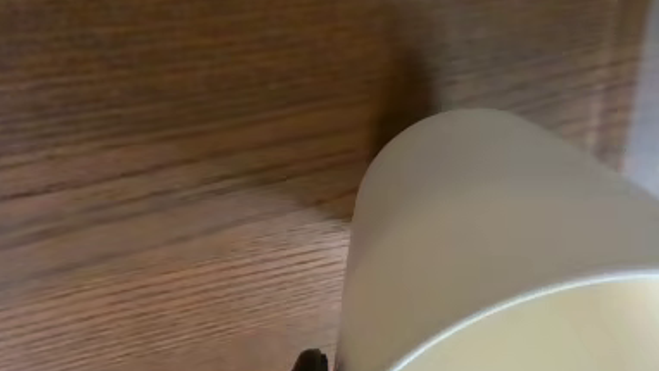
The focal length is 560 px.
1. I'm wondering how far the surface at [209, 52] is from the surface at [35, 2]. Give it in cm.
3.6
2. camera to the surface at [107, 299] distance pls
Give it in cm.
14.5
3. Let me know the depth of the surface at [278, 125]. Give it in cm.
14.2
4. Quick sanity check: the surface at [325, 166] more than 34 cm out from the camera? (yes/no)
no
